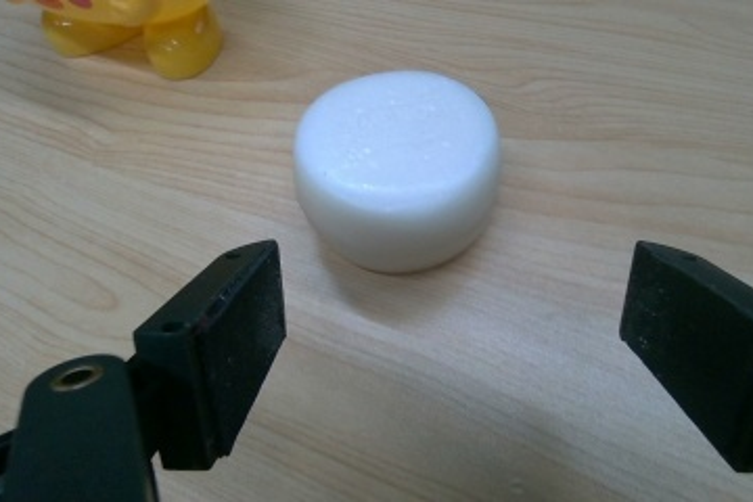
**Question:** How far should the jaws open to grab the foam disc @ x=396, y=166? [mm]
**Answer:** 59

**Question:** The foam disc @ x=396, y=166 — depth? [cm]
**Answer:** 12.8

